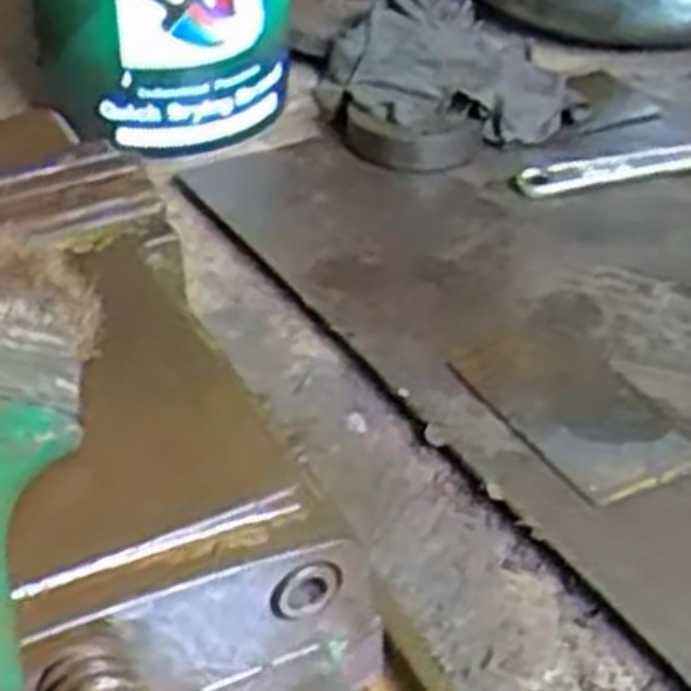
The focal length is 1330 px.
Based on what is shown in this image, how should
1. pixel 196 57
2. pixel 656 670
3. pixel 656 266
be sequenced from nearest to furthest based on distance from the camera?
pixel 656 670
pixel 656 266
pixel 196 57

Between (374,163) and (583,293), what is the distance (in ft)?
0.592

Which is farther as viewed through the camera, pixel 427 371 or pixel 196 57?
pixel 196 57

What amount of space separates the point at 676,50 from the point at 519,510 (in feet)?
1.631

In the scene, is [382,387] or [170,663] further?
[382,387]

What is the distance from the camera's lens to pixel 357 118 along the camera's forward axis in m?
0.838

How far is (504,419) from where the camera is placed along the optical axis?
0.615 metres

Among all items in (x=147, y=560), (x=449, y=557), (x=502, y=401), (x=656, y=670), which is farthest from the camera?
(x=502, y=401)

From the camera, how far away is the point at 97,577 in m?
0.373

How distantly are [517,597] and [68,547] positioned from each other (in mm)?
221

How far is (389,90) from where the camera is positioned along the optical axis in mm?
857

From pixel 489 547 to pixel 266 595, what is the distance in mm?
194

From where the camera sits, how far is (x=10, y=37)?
1002 mm

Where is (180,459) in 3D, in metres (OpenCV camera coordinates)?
(-0.051, 0.035, 0.410)

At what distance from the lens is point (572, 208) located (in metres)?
0.785

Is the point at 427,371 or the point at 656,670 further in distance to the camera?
the point at 427,371

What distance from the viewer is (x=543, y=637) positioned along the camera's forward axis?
527mm

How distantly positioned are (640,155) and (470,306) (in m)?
0.195

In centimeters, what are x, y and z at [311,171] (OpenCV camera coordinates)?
(-2.1, -10.6, 82.5)

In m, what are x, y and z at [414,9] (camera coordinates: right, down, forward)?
(0.048, -0.234, 0.950)

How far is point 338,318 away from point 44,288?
0.275m

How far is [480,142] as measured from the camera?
82.6cm

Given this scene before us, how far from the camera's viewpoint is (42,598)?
0.366m
